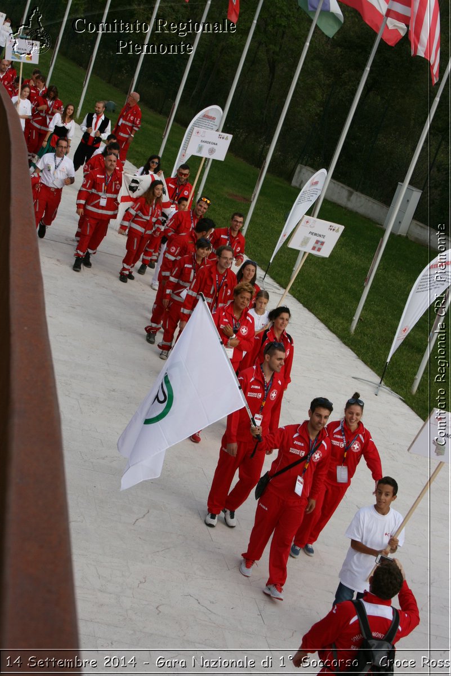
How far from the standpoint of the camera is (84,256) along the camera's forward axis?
14711mm

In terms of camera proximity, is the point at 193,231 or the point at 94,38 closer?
the point at 193,231

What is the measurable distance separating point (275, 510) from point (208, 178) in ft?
91.5

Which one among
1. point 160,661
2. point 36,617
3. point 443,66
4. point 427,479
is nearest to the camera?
point 36,617

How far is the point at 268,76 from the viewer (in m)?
50.8

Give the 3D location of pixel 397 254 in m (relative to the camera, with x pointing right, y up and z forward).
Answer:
(6.71, 3.25, 32.88)

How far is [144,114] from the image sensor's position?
44.2 metres

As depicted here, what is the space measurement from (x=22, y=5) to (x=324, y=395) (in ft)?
134

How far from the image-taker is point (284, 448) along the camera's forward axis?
7.49 meters

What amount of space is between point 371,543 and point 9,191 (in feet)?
14.1

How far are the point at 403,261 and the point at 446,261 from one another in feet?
61.3

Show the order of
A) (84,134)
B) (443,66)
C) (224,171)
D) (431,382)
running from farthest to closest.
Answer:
(443,66) > (224,171) > (84,134) > (431,382)

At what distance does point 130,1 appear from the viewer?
50188 mm

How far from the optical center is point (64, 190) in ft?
66.9

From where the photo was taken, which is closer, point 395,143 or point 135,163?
point 135,163

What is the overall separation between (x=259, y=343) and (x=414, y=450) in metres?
2.86

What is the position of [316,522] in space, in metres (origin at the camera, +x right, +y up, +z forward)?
(0.93, -1.88, 8.59)

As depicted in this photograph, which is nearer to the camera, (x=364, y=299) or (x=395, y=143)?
(x=364, y=299)

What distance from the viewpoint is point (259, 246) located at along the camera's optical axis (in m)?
24.1

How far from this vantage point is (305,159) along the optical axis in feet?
140

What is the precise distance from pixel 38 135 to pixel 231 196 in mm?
11562

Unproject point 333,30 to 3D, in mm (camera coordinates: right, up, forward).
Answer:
(2533, 7247, 19812)

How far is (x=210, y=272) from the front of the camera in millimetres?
11125
